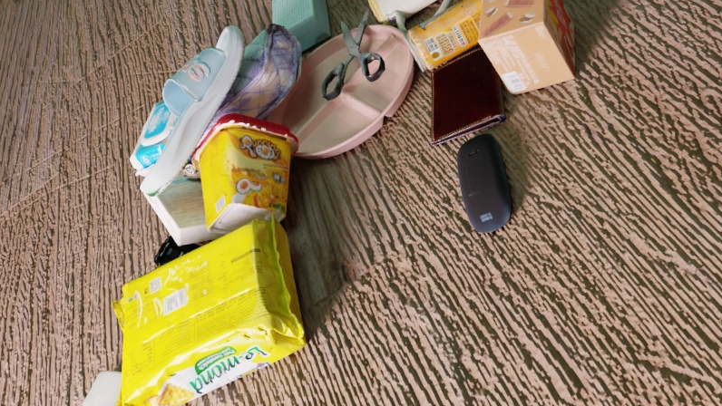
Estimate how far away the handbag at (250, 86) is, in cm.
117.9
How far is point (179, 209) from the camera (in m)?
1.083
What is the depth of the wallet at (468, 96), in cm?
99.1
